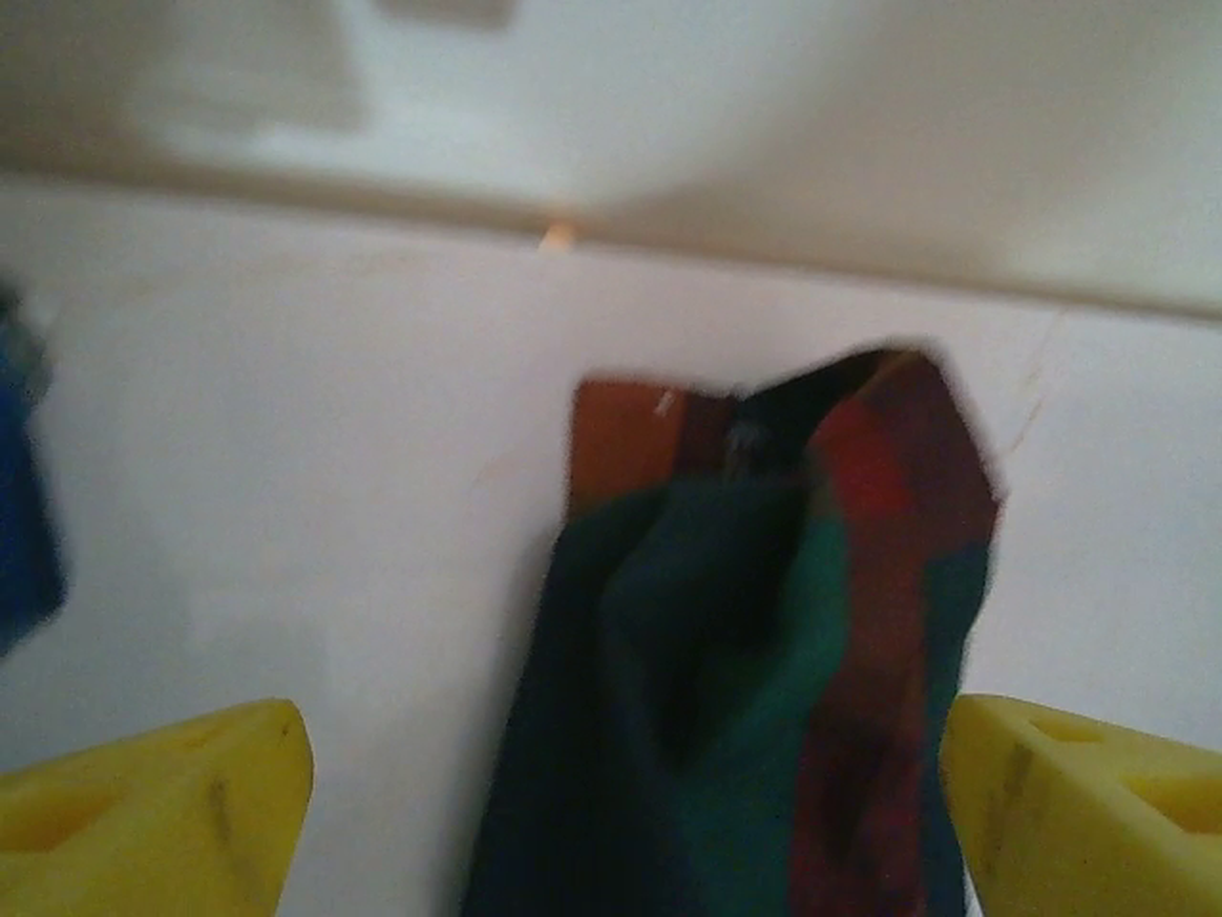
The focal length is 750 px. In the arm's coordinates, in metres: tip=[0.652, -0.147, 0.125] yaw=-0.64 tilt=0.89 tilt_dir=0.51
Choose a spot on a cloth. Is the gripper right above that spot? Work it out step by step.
Cloth: at (760, 600)
Spot straight below the gripper: (444, 732)
Offset right in the picture ≈ 0.070 m
Offset up in the picture ≈ 0.030 m
Picture right, in the arm's axes = (cos(yaw), sin(yaw)) = (cos(-0.64), sin(-0.64)) = (0.802, -0.597)
Picture up, in the arm's axes = (-sin(yaw), cos(yaw)) = (0.597, 0.802)
Move = offset right × picture right + offset up × picture up = 0.070 × (0.802, -0.597) + 0.030 × (0.597, 0.802) = (0.074, -0.018) m
New position = tip + move = (0.652, -0.147) + (0.074, -0.018) = (0.726, -0.165) m
Distance to move = √(0.074² + (-0.018)²) = 0.076 m
Lined up (within 0.02 m)? 0.076 ≥ 0.02, so no
